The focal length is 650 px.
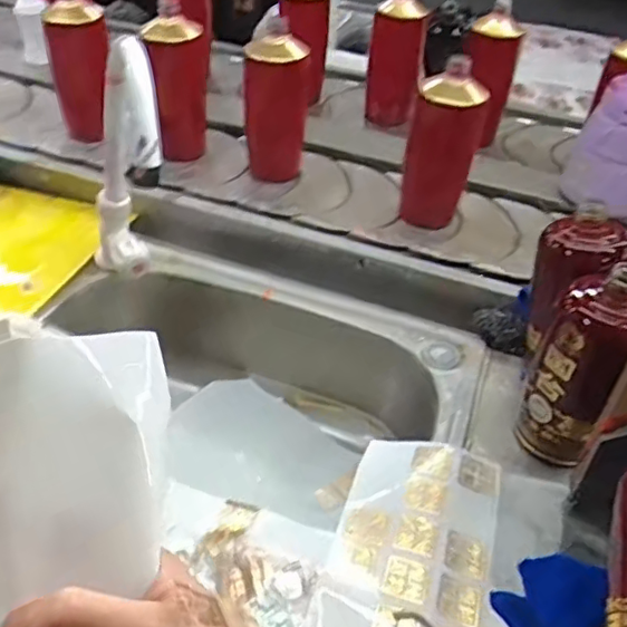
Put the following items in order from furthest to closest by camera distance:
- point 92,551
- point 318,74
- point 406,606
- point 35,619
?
1. point 318,74
2. point 406,606
3. point 92,551
4. point 35,619

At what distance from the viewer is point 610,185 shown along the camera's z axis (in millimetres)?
858

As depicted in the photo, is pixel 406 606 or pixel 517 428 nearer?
pixel 406 606

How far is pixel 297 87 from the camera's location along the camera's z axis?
83.3 centimetres

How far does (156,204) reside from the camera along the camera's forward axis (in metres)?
0.823

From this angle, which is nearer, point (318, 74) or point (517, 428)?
point (517, 428)

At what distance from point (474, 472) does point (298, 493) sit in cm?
24.2

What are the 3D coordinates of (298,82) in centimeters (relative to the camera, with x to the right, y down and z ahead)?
(-1.9, -29.4, 82.8)

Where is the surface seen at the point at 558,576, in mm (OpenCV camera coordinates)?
(187, 201, 498)

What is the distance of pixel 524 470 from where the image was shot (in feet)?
1.955

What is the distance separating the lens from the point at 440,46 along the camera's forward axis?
1067mm

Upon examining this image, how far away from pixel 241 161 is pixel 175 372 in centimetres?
32.0

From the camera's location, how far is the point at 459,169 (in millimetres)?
777

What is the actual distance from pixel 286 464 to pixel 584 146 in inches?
22.71

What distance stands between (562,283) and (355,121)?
605 millimetres

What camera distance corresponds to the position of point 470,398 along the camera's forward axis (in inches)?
25.38

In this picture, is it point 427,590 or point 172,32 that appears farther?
point 172,32

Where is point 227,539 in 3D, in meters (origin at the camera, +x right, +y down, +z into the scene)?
(-0.066, 0.172, 0.496)

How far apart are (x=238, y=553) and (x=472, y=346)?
1.124 feet

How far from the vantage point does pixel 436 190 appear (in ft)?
2.654

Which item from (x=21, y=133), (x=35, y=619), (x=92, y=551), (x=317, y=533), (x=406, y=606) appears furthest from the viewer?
(x=21, y=133)

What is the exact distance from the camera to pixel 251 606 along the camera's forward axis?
456 millimetres

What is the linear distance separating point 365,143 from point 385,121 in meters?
0.049
